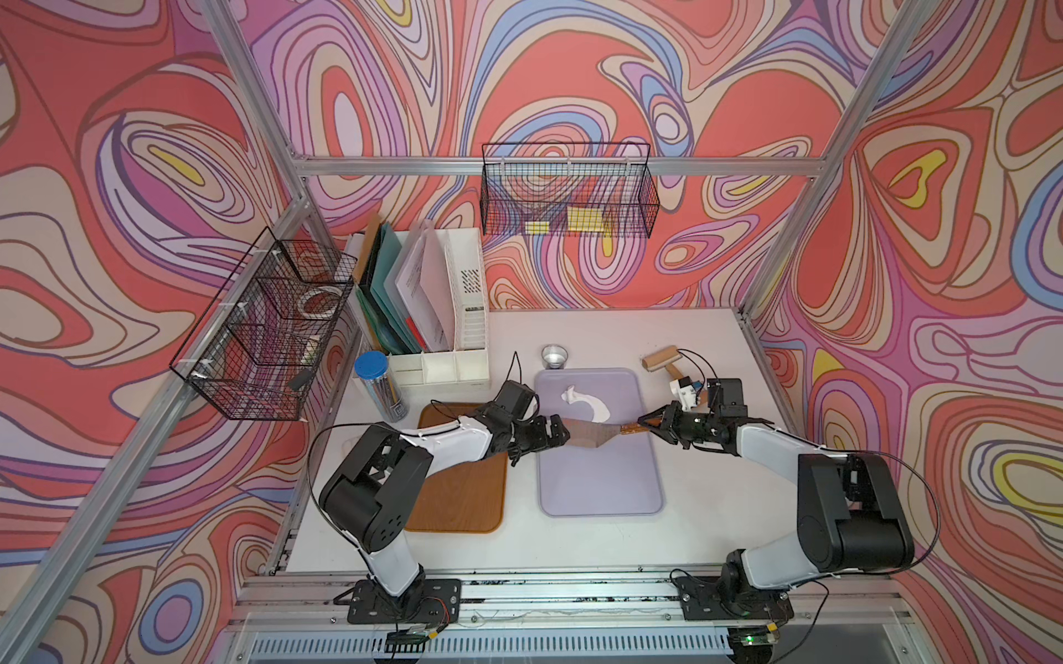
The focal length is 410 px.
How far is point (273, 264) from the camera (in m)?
0.814
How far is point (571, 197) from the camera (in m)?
0.990
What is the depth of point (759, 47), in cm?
76.5
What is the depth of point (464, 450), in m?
0.611
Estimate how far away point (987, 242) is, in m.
0.596
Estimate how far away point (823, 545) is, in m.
0.455
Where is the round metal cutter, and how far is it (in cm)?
(553, 355), 111.2 cm
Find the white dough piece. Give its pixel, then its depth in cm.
(598, 413), 99.2 cm
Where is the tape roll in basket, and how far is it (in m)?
(303, 302), 0.878 m
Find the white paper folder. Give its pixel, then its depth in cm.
(423, 285), 85.9 cm
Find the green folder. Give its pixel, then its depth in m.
(398, 339), 0.974 m
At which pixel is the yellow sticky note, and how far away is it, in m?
(579, 218), 0.917 m
